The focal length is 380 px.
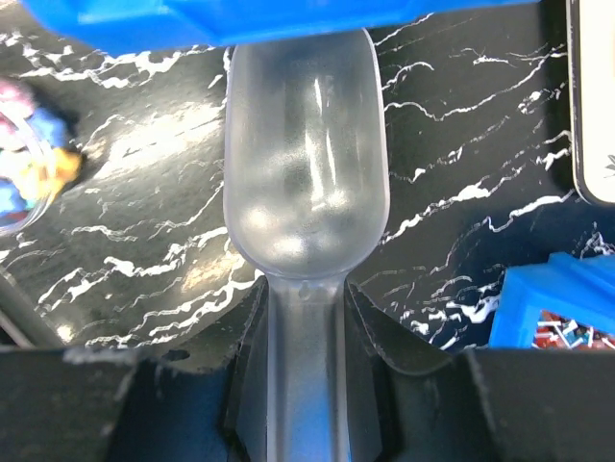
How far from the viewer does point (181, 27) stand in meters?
0.116

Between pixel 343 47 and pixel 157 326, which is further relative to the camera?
pixel 157 326

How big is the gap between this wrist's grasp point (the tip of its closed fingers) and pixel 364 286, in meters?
0.191

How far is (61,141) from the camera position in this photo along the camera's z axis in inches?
9.08

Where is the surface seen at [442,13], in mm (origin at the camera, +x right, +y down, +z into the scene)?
(88, -149, 251)

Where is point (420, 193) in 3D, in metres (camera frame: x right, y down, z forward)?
(0.088, -0.033, 0.304)

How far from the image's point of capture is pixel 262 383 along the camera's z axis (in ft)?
0.329

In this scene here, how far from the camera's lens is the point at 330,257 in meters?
0.115

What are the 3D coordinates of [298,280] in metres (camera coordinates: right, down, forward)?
(-0.004, 0.014, 0.118)

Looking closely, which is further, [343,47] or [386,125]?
[386,125]

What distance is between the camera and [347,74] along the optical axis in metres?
0.120

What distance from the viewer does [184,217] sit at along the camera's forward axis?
0.279 metres

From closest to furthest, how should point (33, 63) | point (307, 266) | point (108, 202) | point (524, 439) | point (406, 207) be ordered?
1. point (524, 439)
2. point (307, 266)
3. point (33, 63)
4. point (108, 202)
5. point (406, 207)

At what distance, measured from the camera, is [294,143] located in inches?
4.59

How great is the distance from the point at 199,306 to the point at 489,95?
0.282 meters

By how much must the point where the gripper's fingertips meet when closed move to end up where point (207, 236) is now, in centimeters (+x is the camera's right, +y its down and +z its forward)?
(-7.8, -1.9, 13.9)

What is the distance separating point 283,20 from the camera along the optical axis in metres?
0.118

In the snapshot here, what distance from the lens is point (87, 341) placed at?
0.310 meters

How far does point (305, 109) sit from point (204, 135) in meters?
0.160

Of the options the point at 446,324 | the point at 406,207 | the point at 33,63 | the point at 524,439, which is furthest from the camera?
the point at 446,324

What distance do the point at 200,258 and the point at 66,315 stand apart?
4.60 inches

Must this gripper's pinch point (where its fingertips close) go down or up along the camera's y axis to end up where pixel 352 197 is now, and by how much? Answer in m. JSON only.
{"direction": "up", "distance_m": 0.031}

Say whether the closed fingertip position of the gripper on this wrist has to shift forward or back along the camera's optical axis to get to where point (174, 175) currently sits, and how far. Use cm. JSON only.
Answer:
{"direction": "forward", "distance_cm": 11.7}

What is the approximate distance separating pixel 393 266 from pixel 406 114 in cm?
12.7

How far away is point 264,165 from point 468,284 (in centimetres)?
29.2

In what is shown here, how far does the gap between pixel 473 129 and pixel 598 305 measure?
0.522 ft

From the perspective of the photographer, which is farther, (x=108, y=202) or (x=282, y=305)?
(x=108, y=202)
